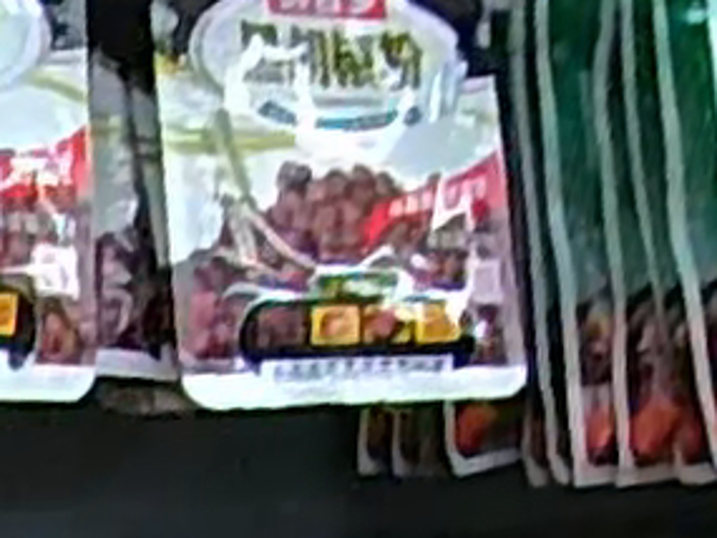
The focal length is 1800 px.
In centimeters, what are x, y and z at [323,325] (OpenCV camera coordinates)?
(-1.1, 1.8, 56.5)

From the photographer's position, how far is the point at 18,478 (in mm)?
721

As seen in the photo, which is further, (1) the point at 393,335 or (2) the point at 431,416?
(2) the point at 431,416

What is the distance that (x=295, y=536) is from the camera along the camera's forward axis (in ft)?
2.565

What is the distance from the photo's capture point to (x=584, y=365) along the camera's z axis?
2.201 feet

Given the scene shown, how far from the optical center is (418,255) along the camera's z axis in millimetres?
587

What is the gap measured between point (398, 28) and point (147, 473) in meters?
0.246

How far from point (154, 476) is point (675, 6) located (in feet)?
0.950

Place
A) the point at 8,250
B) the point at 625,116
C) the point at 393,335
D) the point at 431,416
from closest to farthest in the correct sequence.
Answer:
the point at 8,250 → the point at 393,335 → the point at 625,116 → the point at 431,416

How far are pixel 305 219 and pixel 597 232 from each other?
0.476 feet

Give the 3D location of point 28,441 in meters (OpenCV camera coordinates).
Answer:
(-0.134, 0.070, 0.721)

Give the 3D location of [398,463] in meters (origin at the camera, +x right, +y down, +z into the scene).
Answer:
(0.017, 0.084, 0.780)

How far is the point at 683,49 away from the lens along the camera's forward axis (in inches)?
24.39

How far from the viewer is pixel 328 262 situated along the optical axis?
0.566m

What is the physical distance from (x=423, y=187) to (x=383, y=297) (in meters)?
0.041

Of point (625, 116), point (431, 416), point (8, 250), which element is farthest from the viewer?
point (431, 416)

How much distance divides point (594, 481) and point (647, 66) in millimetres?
148

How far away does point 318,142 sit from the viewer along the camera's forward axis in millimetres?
576

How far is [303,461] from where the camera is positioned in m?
0.779

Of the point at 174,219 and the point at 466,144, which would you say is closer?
the point at 174,219

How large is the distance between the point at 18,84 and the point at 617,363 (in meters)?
0.248

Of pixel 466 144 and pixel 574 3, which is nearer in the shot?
pixel 466 144

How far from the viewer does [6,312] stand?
512mm
